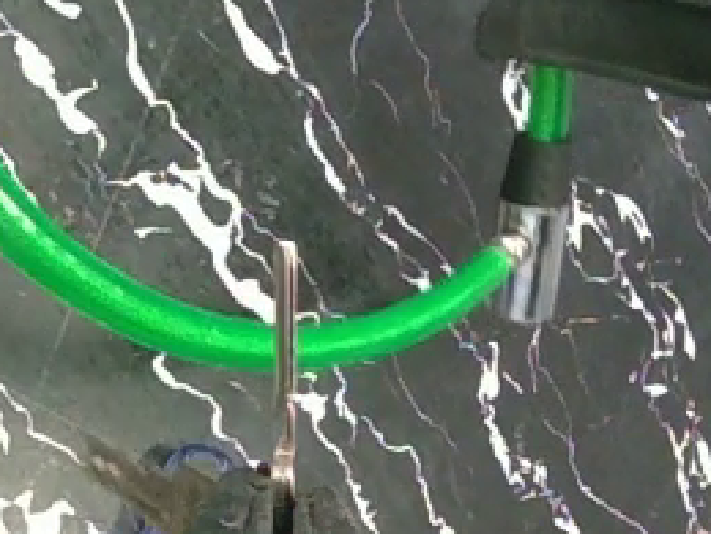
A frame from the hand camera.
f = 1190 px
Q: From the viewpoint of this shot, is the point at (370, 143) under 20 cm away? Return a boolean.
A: False
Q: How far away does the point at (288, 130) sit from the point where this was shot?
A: ~36.2 cm.
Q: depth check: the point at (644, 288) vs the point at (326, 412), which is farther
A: The point at (644, 288).
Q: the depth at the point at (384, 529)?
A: ~36.2 cm.
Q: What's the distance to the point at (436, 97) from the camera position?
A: ~41.2 cm.
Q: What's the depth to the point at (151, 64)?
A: ~33.1 cm.
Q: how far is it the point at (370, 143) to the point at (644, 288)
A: ~15.4 cm.
